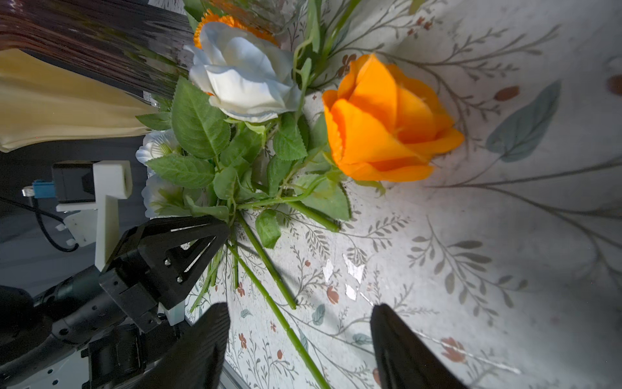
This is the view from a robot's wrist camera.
Operator: If this photo were printed on thin paper and held up to a light, would the orange rose located at (381, 120) look to the left or right of the stem located at (277, 277) when seen from the front?
A. right
B. left
Robot: A
Operator: Reading the picture as a north-up map, is the stem located at (277, 277) further south than the orange rose located at (381, 120)?
A. yes
B. no
Robot: A
